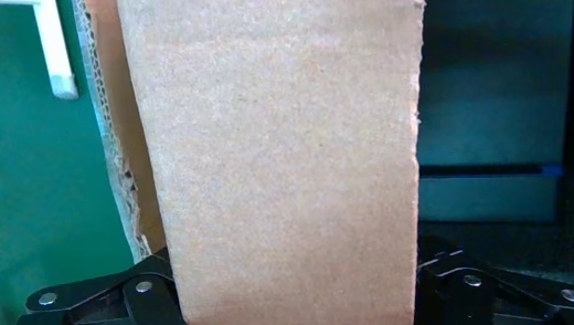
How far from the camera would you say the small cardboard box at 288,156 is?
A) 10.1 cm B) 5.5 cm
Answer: A
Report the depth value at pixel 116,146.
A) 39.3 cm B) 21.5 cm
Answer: B
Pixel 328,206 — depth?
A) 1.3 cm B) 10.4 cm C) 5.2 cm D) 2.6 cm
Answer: B
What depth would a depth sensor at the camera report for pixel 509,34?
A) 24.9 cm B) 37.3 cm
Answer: B
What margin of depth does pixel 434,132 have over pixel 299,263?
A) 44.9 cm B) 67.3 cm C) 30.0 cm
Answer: C
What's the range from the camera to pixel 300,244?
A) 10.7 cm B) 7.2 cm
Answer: A
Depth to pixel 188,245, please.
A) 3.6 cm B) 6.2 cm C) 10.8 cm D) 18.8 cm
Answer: C
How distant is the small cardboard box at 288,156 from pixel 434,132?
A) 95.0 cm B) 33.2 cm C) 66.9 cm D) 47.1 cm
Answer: B
